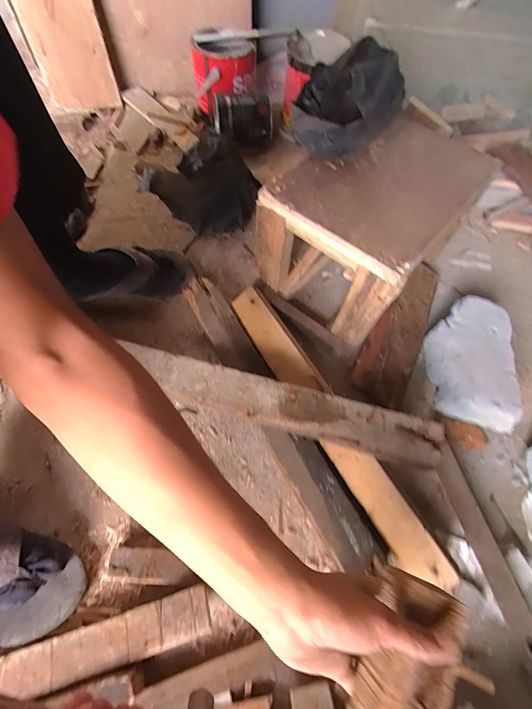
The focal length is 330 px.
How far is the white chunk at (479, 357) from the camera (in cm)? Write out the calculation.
Opposite edges: (473, 295), (491, 432)
Real size ≈ 23.4 cm
Apparent size = √((491 − 473)² + (432 − 295)²) = 138 px
Distance from the camera = focal length × real size ÷ apparent size = 330 × 23.4 ÷ 138 = 56.0 cm
